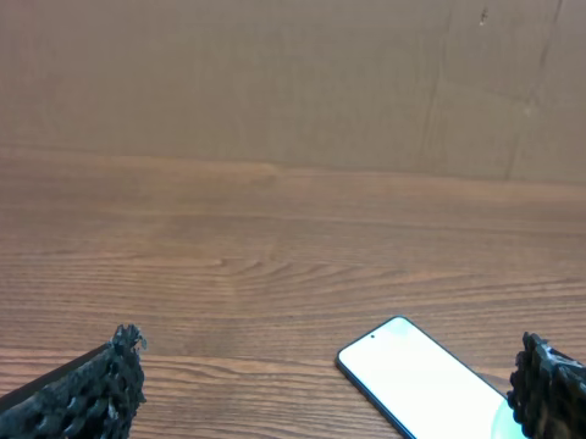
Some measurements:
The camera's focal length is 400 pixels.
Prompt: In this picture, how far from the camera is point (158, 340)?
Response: about 12.5 in

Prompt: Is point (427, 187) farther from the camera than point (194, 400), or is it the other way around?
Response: point (427, 187)

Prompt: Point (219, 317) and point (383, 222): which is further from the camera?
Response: point (383, 222)

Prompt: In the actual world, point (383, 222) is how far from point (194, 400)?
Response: about 11.8 in

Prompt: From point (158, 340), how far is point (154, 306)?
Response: about 1.6 in

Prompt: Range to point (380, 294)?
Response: about 14.4 in

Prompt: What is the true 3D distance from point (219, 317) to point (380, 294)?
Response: about 5.8 in

